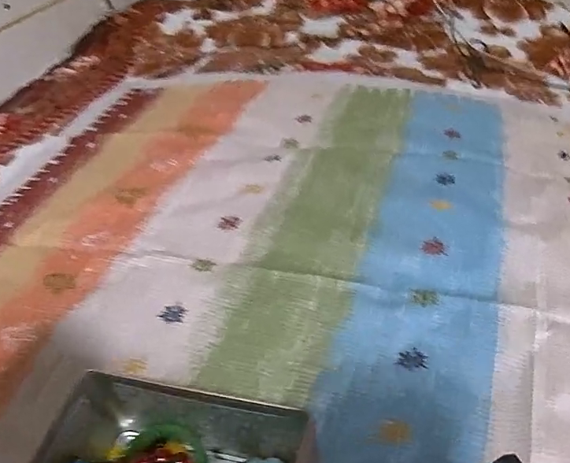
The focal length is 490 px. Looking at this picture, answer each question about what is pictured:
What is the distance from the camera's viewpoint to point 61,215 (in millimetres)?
523

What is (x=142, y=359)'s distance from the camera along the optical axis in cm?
34.4

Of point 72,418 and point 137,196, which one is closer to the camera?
point 72,418

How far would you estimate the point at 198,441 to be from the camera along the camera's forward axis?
26.2 centimetres

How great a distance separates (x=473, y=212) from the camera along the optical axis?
43.3cm

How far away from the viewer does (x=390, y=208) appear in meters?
0.454

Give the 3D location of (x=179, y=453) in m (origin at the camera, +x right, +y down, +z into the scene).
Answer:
(-0.065, 0.132, 0.265)

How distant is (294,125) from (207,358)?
365mm

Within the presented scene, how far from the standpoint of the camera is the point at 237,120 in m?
0.644

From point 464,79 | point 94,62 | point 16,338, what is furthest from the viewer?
point 94,62

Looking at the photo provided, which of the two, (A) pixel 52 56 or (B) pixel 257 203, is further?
(A) pixel 52 56

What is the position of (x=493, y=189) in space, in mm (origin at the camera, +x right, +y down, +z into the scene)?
(211, -50, 463)

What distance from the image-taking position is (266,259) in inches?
16.43

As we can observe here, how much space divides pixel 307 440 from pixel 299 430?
2.0cm

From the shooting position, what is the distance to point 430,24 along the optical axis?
34.25 inches

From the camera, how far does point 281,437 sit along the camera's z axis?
24.2 cm

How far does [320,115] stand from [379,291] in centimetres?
33.0

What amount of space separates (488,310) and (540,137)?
328mm

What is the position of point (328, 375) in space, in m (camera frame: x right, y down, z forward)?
(0.030, 0.097, 0.316)

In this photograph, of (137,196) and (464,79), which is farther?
(464,79)

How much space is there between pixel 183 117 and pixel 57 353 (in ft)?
1.381

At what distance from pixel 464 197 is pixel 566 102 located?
1.162 feet

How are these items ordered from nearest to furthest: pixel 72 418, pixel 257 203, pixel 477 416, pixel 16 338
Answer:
1. pixel 72 418
2. pixel 477 416
3. pixel 16 338
4. pixel 257 203
